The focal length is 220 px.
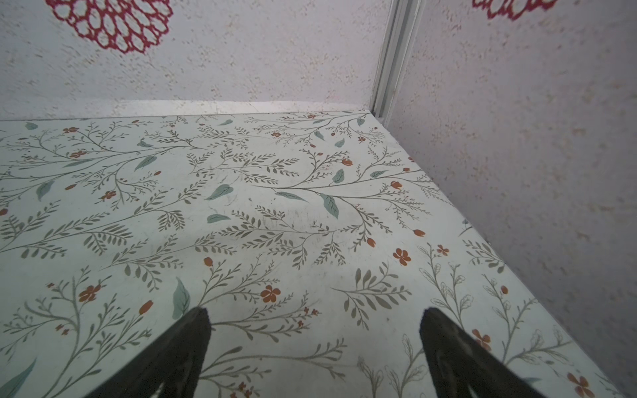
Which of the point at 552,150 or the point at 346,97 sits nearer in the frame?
the point at 552,150

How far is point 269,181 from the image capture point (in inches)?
11.06

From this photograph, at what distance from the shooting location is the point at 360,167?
316mm

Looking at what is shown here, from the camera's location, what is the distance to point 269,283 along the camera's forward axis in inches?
7.41

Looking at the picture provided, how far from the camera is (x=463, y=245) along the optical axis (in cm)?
23.0

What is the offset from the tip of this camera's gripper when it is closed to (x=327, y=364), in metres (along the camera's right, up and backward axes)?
(0.009, -0.059, -0.057)

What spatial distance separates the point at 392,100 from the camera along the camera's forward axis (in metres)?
0.471

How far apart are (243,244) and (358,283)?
4.39 inches

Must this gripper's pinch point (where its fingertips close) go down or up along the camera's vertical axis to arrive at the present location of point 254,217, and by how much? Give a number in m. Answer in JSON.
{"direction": "up", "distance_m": 0.027}

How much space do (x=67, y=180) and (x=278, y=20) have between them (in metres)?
0.365

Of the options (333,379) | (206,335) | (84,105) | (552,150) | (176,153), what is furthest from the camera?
(84,105)

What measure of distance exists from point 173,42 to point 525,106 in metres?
0.501

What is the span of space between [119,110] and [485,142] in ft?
1.895

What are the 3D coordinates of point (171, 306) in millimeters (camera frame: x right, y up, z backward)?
(-111, -81, -170)

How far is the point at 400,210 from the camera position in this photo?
260 millimetres

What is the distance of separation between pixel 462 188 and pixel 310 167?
22.6 cm

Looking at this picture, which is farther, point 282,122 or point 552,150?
point 282,122

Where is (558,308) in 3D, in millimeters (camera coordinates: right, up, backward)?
(247, -110, -226)

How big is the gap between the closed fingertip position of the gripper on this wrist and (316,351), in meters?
0.082

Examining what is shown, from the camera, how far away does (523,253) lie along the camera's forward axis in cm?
25.5

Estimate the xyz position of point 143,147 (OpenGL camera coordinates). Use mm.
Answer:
(-244, 61, -312)

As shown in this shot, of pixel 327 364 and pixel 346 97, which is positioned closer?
pixel 327 364

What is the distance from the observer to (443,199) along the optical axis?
0.914 ft

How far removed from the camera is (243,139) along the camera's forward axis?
345 millimetres

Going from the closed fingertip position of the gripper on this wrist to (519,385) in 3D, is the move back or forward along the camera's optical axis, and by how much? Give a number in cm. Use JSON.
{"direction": "back", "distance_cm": 3.6}

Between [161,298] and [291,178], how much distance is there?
0.571 feet

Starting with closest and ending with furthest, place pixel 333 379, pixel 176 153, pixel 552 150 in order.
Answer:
pixel 333 379 < pixel 552 150 < pixel 176 153
